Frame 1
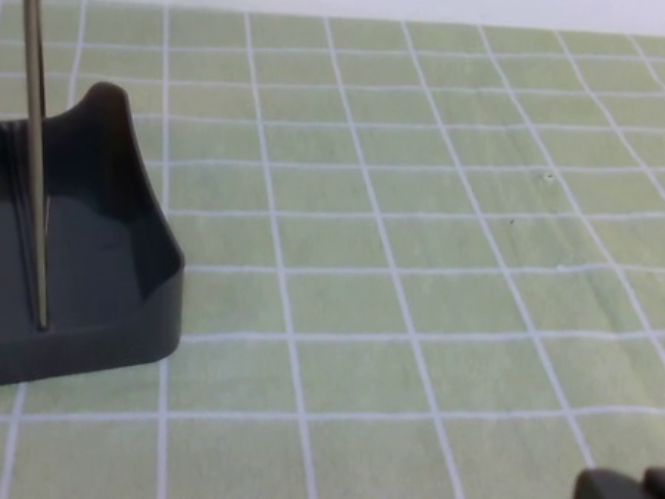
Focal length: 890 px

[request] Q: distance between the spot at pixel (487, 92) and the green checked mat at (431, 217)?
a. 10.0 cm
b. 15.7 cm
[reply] b. 15.7 cm
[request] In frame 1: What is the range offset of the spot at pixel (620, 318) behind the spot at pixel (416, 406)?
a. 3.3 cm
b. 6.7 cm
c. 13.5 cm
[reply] b. 6.7 cm
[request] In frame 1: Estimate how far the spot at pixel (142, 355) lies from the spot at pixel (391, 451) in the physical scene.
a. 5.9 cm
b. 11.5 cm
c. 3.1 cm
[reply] b. 11.5 cm
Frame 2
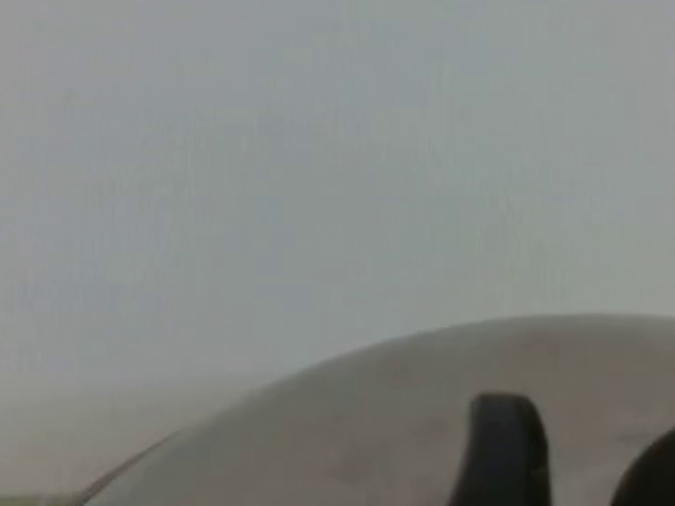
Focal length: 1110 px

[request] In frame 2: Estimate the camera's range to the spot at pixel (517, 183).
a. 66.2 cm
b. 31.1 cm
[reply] b. 31.1 cm
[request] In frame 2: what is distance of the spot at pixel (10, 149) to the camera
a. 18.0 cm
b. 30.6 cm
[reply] b. 30.6 cm
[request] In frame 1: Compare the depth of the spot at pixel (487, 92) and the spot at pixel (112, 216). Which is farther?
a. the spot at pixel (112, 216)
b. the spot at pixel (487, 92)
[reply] b. the spot at pixel (487, 92)
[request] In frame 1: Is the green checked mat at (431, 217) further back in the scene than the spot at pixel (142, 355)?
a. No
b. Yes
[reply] b. Yes
